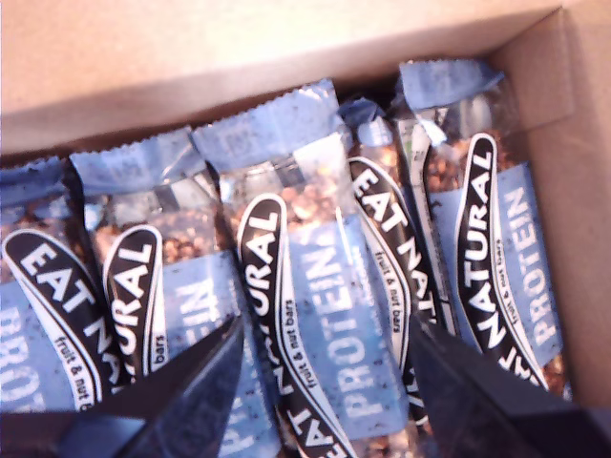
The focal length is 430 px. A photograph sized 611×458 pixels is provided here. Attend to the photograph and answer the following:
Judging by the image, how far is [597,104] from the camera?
118 millimetres

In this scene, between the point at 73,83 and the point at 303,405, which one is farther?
the point at 303,405

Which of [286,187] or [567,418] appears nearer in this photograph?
[567,418]

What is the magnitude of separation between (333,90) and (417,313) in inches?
2.90

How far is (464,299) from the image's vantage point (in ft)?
0.43

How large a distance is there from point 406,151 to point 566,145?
0.153 ft

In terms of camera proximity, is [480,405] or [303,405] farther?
[303,405]

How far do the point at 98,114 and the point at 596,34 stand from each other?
0.13 meters

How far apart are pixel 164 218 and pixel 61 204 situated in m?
0.03

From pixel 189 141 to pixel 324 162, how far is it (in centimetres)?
4.3

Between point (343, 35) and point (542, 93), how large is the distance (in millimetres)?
69

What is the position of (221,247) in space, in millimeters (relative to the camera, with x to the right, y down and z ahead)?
(-28, 4, 134)

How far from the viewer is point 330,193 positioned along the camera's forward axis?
0.439 feet

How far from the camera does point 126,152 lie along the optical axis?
0.428 ft

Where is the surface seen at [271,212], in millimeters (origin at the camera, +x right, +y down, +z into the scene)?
(-12, -7, 132)

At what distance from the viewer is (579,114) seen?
12.3 cm

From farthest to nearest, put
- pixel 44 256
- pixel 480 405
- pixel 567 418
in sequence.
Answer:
pixel 44 256
pixel 480 405
pixel 567 418

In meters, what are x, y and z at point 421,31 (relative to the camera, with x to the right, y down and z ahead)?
(0.028, -0.051, 0.110)

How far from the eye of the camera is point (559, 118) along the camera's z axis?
0.13m

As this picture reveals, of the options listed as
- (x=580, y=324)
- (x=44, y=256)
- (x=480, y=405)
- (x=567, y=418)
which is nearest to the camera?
(x=567, y=418)

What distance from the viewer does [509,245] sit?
0.448 feet

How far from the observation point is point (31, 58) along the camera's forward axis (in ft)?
0.30

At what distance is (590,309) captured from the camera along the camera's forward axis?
0.457 feet
